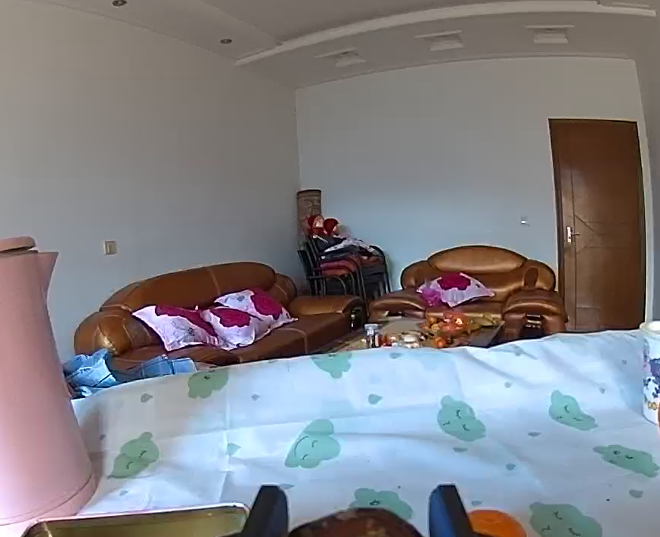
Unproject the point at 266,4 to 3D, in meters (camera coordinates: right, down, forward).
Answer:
(-0.507, -2.099, 3.183)

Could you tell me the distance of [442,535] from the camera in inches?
3.50

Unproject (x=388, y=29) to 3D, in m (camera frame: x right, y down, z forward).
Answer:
(0.459, -2.105, 3.618)

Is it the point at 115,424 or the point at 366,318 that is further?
the point at 366,318

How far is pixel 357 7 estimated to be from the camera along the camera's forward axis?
3.38 meters

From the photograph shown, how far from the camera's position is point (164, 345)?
2.32m

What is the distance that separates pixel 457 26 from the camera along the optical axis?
348.3cm

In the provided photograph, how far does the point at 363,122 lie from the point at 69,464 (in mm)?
4681

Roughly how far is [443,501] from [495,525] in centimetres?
14.8

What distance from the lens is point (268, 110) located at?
14.867 feet

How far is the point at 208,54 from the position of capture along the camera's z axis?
3726 millimetres

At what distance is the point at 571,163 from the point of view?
3.85m

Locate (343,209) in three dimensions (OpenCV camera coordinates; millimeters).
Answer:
(135, -612, 4782)

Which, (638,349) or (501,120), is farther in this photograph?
(501,120)

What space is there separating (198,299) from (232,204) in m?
1.19

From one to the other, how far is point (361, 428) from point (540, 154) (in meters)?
4.23

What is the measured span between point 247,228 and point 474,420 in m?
3.82

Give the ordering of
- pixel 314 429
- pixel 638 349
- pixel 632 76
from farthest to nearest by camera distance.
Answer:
pixel 632 76, pixel 638 349, pixel 314 429

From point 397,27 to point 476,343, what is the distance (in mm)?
2864

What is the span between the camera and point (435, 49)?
13.055 ft

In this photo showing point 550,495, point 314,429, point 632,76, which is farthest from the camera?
point 632,76

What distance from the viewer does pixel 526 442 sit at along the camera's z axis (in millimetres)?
363
